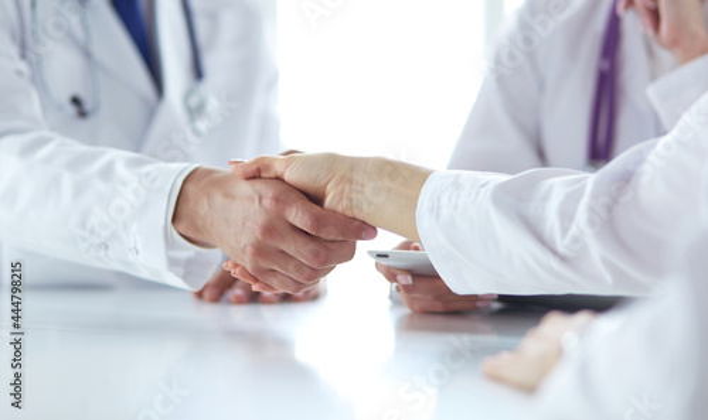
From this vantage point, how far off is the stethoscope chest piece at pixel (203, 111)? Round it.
1.3 metres

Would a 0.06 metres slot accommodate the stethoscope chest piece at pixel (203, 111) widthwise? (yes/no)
yes

